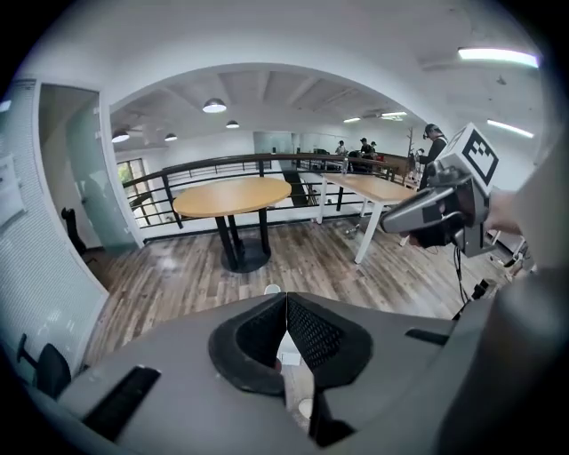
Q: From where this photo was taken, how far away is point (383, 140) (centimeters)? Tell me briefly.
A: The depth of point (383, 140) is 469 cm.
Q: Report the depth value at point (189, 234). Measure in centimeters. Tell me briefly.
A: The camera is separated from point (189, 234) by 174 cm.
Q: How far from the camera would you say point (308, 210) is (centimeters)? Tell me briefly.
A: Point (308, 210) lies at roughly 221 cm from the camera.
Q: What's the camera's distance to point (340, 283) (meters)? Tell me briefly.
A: In this image, the depth of point (340, 283) is roughly 1.13 m.
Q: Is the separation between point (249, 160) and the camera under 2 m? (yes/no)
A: yes
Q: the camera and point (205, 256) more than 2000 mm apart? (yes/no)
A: no
